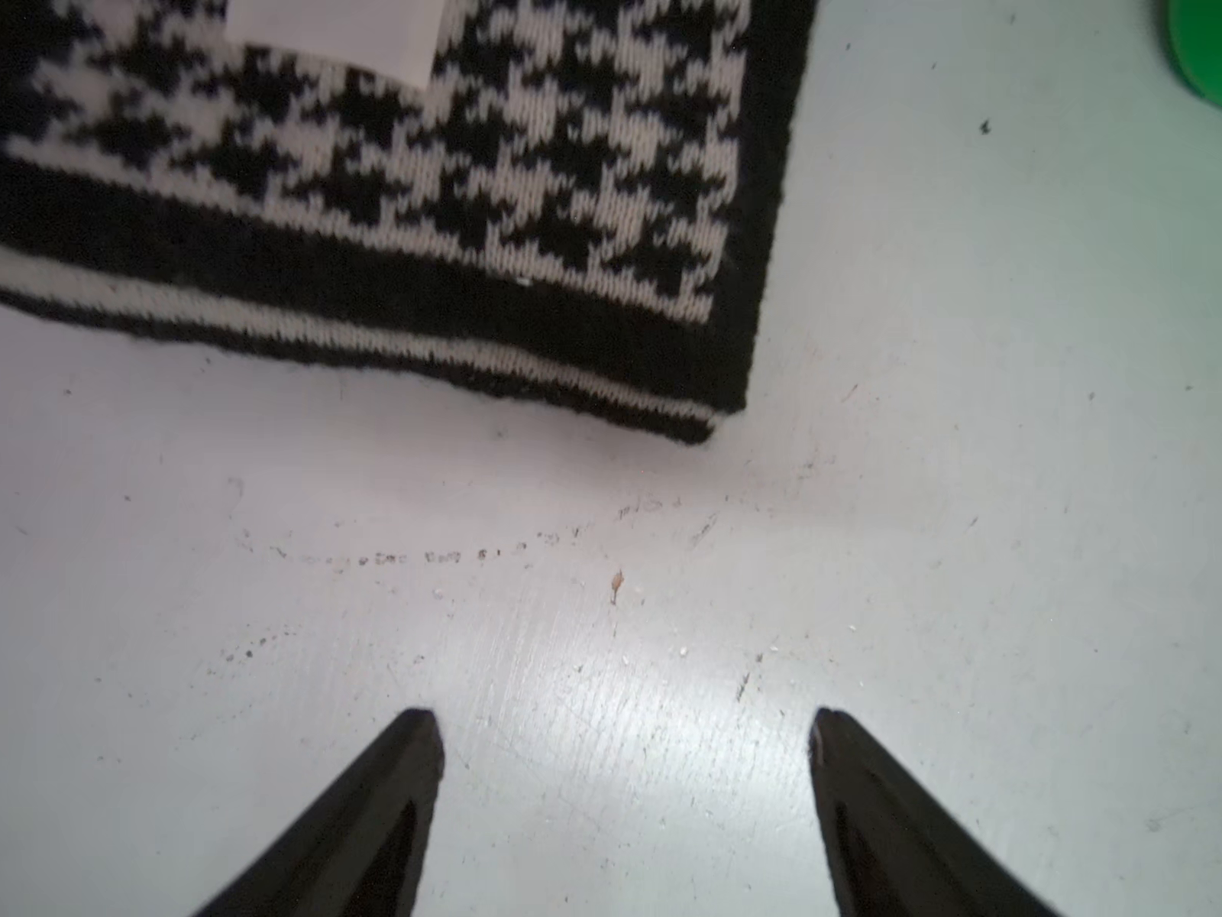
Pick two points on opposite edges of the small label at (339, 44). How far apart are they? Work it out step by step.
Real span ≈ 4.1 cm
Edge pixels: (260, 44), (436, 44)
Span in the image = 436 - 260 = 176 px
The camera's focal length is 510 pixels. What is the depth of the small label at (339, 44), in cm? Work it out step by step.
Distance = focal length × real span / span in the image = 510 × 4.1 / 176 = 11.9 cm
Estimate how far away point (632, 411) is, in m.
0.146
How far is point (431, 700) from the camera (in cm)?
17.7
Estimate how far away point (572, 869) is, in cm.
18.2
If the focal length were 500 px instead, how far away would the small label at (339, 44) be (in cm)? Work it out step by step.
Distance = focal length × real span / span in the image = 500 × 4.1 / 176 = 11.6 cm
